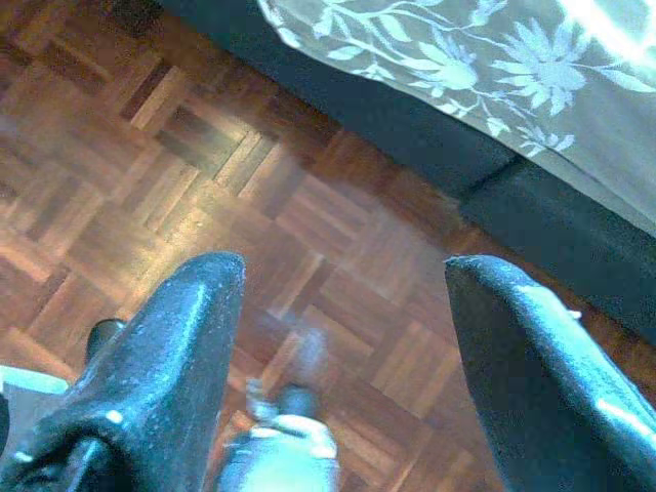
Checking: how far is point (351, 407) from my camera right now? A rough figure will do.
69 centimetres
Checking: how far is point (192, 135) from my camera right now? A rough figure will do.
71 centimetres
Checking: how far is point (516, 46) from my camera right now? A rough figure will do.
37 centimetres
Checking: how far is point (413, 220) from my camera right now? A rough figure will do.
73 centimetres
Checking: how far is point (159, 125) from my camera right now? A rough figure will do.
71 centimetres
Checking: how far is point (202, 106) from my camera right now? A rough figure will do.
72 centimetres
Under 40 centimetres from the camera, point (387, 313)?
no
